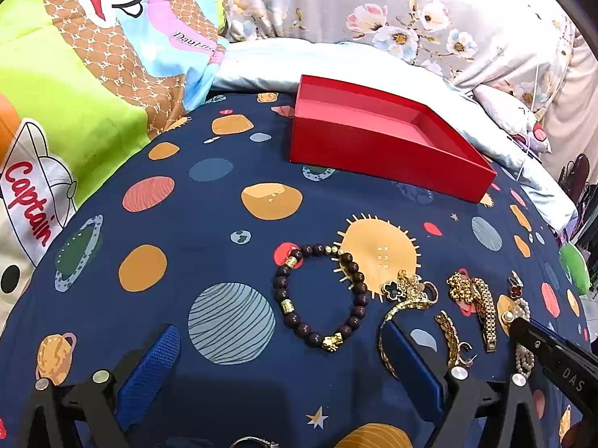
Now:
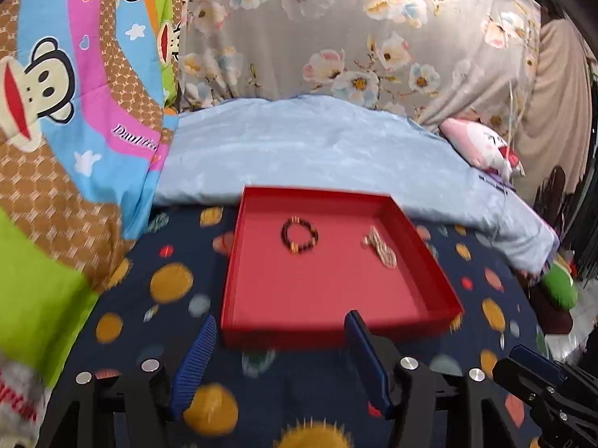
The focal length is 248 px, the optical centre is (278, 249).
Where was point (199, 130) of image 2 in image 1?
[249, 51]
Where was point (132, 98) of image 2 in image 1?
[190, 15]
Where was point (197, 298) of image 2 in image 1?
[258, 134]
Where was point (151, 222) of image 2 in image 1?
[208, 99]
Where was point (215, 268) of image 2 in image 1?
[274, 121]
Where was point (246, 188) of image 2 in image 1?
[303, 75]
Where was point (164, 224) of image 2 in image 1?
[222, 99]
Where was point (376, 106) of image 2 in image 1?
[414, 61]
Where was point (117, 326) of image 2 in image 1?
[173, 149]
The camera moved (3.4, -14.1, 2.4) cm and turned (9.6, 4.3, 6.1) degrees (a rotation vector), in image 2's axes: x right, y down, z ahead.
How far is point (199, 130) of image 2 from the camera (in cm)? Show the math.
Same point in image 1: (249, 51)
Lens distortion: too large to triangulate
Depth ≈ 62.7 cm
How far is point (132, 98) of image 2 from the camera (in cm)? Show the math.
Same point in image 1: (190, 15)
Lens distortion: too large to triangulate
Depth ≈ 43.7 cm
